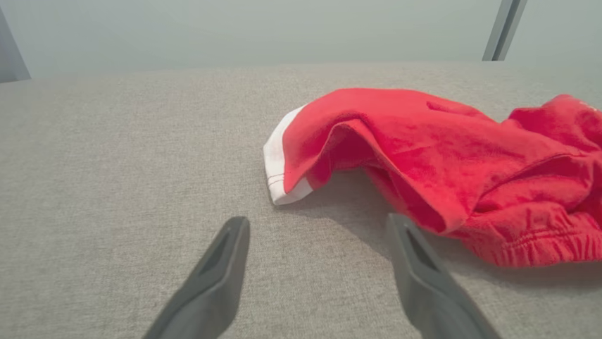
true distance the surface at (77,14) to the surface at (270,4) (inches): 13.0
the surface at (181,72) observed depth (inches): 15.5
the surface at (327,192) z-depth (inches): 9.0
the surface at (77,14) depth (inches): 24.1
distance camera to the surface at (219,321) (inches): 3.2
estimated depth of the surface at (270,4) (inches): 25.6
